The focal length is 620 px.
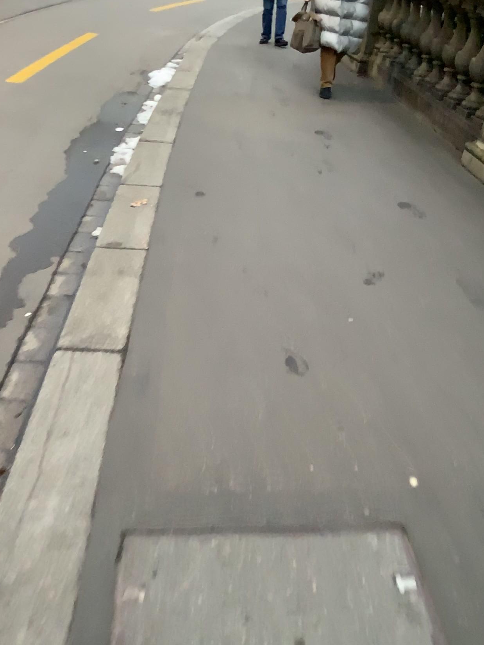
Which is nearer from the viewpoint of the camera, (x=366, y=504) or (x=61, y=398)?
(x=366, y=504)

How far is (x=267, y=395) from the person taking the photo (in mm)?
2033

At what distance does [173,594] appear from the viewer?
56.6 inches

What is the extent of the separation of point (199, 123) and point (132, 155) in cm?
83

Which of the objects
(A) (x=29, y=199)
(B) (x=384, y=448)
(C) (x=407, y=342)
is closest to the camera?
(B) (x=384, y=448)

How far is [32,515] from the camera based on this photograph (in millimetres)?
1592

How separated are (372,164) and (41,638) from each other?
3.45 metres

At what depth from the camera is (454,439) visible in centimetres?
192

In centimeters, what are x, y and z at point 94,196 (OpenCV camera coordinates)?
(-85, -72, 350)

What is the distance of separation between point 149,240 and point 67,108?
8.30 ft

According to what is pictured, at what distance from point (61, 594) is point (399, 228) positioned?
8.01ft

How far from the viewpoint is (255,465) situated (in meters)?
1.78

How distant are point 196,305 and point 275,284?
1.25ft

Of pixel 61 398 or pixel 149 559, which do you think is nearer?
pixel 149 559

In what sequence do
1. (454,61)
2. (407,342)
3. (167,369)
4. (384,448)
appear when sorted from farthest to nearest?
(454,61) → (407,342) → (167,369) → (384,448)

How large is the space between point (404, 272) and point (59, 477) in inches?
70.4

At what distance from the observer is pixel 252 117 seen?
477 cm

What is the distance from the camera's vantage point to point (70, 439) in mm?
1822

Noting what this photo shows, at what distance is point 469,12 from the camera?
13.8 feet

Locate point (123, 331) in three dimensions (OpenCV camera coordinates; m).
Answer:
(-0.44, 0.03, 2.28)

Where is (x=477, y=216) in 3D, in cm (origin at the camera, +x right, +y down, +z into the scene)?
(130, -58, 341)

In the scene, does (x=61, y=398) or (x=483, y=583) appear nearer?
(x=483, y=583)

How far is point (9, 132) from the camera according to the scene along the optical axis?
4299 mm
